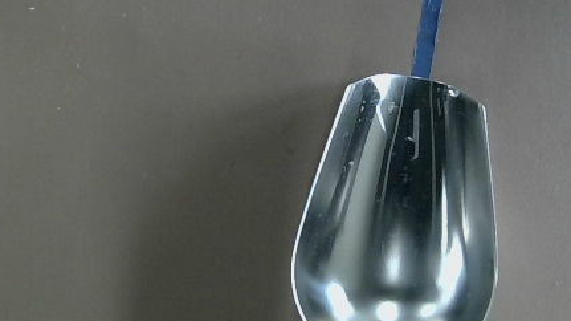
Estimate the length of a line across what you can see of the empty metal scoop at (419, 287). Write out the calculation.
True size: about 9.8 cm
Opposite edges: (294, 287), (493, 287)
Apparent size = 493 - 294 = 199 px
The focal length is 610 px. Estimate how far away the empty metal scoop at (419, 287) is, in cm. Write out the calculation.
Distance = focal length * true size / apparent size = 610 * 9.8 / 199 = 30.0 cm
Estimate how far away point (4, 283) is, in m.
0.344
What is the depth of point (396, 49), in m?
0.324
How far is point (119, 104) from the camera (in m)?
0.334
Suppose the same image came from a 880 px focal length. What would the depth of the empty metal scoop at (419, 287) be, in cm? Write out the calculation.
Distance = focal length * true size / apparent size = 880 * 9.8 / 199 = 43.3 cm
